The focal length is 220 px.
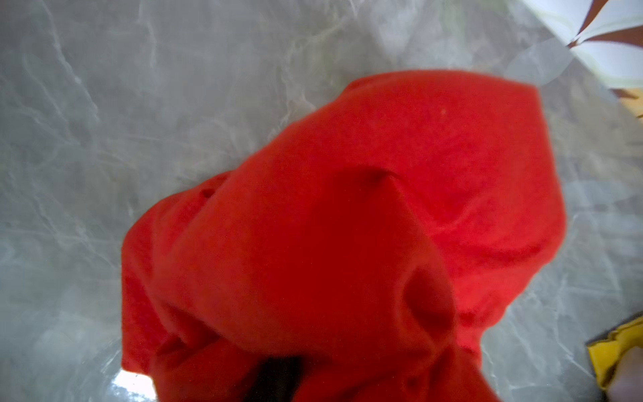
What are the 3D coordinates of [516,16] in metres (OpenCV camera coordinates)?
(0.215, -0.187, 0.246)

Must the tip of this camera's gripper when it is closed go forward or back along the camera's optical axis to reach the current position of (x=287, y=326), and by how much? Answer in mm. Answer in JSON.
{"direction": "back", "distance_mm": 29}

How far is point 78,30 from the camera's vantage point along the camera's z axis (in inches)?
5.25

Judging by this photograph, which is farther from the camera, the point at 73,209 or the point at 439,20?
the point at 439,20

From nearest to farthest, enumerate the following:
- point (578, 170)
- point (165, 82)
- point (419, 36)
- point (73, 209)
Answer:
1. point (73, 209)
2. point (165, 82)
3. point (419, 36)
4. point (578, 170)

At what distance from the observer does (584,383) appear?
8.03 inches

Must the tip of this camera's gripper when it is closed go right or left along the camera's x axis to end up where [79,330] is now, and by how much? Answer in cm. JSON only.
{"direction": "left", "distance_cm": 12.4}

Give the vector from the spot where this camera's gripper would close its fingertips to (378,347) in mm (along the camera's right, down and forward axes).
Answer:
(16, -14, -34)

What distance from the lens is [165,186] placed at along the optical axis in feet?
0.44

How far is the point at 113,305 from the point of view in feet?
0.40

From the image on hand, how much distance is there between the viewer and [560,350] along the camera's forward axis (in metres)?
0.20

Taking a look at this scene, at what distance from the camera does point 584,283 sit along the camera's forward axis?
221 millimetres

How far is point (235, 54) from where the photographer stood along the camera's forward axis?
157 millimetres

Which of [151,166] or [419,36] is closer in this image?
[151,166]

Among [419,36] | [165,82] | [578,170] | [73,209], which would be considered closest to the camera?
[73,209]

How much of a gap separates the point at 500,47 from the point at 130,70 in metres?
0.33

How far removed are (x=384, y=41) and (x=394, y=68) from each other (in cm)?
2.4

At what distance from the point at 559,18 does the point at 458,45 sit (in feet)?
0.61

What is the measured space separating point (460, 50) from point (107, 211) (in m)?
0.30

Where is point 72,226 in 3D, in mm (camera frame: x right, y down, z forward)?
(-134, 14, 121)

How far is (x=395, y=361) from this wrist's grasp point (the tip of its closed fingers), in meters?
0.04

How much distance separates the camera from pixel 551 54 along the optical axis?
9.98 inches

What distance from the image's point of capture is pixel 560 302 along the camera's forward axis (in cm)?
20.9

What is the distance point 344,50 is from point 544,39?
0.25 m

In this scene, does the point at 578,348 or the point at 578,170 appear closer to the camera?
the point at 578,348

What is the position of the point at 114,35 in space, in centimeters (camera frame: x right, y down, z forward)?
(-12.7, -9.4, 13.8)

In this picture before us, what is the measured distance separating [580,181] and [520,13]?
0.18 meters
